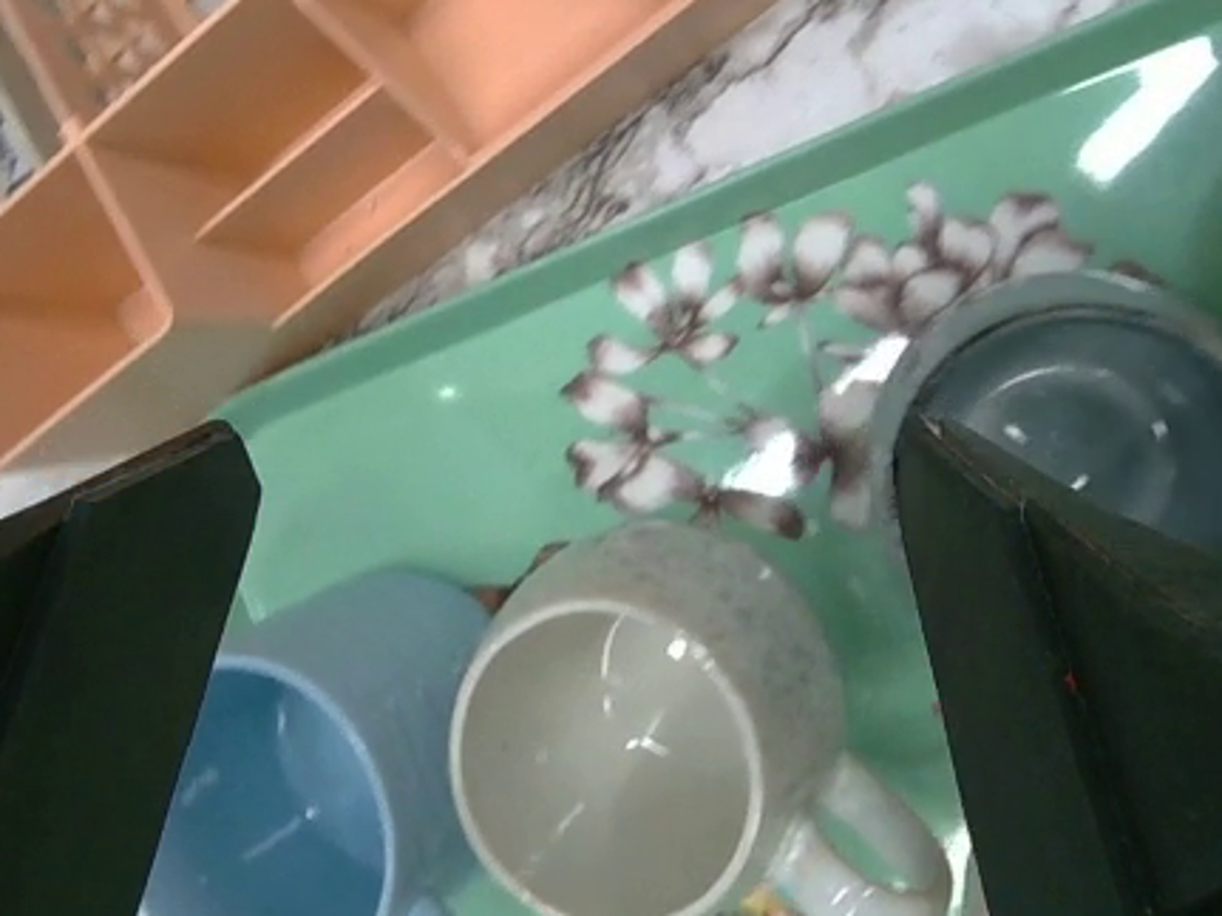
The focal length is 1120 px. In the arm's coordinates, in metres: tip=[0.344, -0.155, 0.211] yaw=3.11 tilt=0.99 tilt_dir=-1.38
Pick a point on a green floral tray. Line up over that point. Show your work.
Green floral tray: at (1013, 168)
Going straight down, the gripper lands at: (805, 418)
Error right in the image ≈ 0.060 m
Error up in the image ≈ 0.070 m
Image right, in the arm's axes = (cos(yaw), sin(yaw)) = (cos(3.11), sin(3.11)) = (-1.000, 0.032)
Image up, in the arm's axes = (-sin(yaw), cos(yaw)) = (-0.032, -1.000)
Move = error right × image right + error up × image up = 0.060 × (-1.000, 0.032) + 0.070 × (-0.032, -1.000) = (-0.062, -0.068) m
New position = tip + move = (0.344, -0.155) + (-0.062, -0.068) = (0.282, -0.223) m
Length of the move = √((-0.062)² + (-0.068)²) = 0.092 m
Already lined up (within 0.02 m)? 0.092 ≥ 0.02, so no
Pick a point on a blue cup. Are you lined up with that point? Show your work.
Blue cup: at (290, 832)
Going straight down, the gripper lands at: (805, 418)
Error right in the image ≈ -0.167 m
Error up in the image ≈ -0.132 m
Image right, in the arm's axes = (cos(yaw), sin(yaw)) = (cos(3.11), sin(3.11)) = (-1.000, 0.032)
Image up, in the arm's axes = (-sin(yaw), cos(yaw)) = (-0.032, -1.000)
Move = error right × image right + error up × image up = -0.167 × (-1.000, 0.032) + (-0.132) × (-0.032, -1.000) = (0.171, 0.127) m
New position = tip + move = (0.344, -0.155) + (0.171, 0.127) = (0.515, -0.028) m
Length of the move = √(0.171² + 0.127²) = 0.213 m
Lined up (within 0.02 m)? 0.213 ≥ 0.02, so no
